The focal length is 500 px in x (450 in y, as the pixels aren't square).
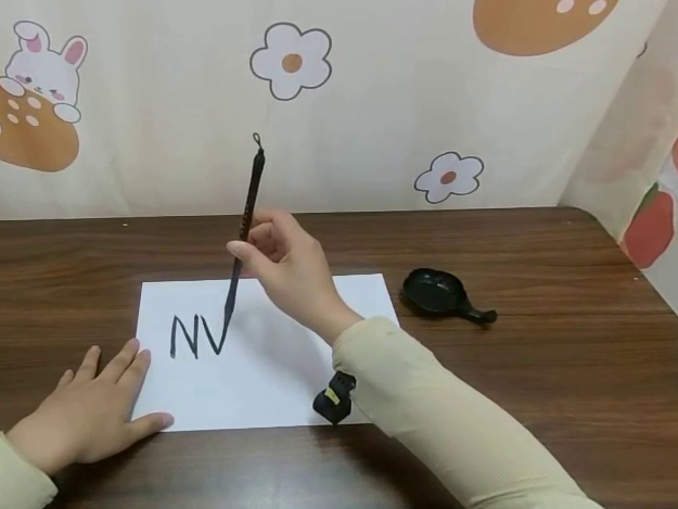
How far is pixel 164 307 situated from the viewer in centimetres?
55.9

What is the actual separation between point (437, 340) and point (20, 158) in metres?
0.545

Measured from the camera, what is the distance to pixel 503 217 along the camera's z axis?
0.770 m

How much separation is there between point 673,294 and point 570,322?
131 millimetres

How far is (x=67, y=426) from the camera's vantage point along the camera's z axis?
356 millimetres

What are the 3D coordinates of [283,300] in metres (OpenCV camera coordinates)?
(-0.049, 0.045, 0.444)

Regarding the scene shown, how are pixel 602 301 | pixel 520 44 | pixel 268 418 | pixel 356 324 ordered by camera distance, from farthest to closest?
pixel 602 301, pixel 520 44, pixel 268 418, pixel 356 324

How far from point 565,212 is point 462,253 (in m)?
0.198

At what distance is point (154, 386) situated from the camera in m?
0.483

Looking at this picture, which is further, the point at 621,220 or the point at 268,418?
the point at 621,220

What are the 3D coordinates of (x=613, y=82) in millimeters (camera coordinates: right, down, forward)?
(306, -218, 660)

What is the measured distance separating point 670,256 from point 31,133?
0.757 meters

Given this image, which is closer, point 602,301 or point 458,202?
point 602,301

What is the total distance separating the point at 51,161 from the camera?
565 millimetres

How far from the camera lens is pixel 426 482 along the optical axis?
1.510ft

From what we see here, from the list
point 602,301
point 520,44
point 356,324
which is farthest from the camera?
point 602,301

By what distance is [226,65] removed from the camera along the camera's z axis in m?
0.535

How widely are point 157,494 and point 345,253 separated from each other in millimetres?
390

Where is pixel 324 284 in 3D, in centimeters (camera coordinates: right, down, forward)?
(-1.3, 2.9, 45.1)

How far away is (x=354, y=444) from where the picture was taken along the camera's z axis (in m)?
0.474

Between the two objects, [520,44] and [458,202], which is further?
[458,202]

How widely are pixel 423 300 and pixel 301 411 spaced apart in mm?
210

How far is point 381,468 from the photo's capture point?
18.23 inches
